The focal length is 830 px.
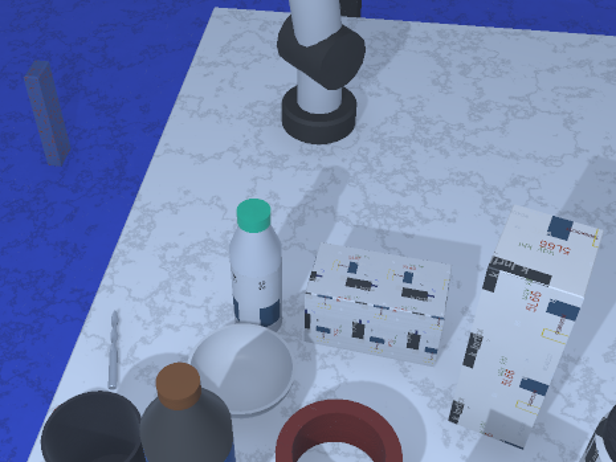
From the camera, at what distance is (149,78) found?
2370 mm

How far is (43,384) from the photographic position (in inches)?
64.38

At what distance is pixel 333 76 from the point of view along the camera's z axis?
947mm

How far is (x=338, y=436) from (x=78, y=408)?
0.738ft

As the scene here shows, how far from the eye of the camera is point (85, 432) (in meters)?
0.674

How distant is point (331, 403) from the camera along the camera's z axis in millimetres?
701

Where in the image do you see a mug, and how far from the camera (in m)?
[93,450], 0.697 m

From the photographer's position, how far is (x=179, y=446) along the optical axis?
1.843ft

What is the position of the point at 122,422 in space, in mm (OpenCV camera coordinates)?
(-153, 158, 670)

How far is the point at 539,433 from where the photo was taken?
740 millimetres

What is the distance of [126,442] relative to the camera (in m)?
0.694

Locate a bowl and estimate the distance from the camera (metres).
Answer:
[245,368], 0.776 metres

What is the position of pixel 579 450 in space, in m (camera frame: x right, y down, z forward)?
(0.235, 0.191, 0.729)
